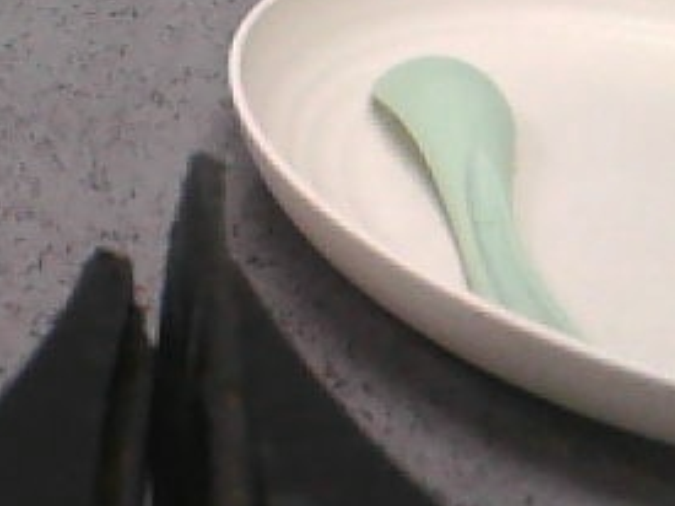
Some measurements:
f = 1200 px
Prompt: Along the viewing direction, how far away is the point at [170, 472]? Measure in centimeters. Tell me briefly.
Response: Somewhere near 11 centimetres.

Prompt: What distance separates the point at [509, 13] from the camera? Measure in centimeters. Tell me briefly.
Response: Roughly 39 centimetres.

Prompt: Which object has the greater depth, the point at [644, 327] or the point at [563, 190]? Tell me briefly.
Response: That's the point at [563, 190].

Prompt: Depth of the point at [6, 146] from the viewer? Measure in centimeters. Tell me briefly.
Response: Approximately 30 centimetres.

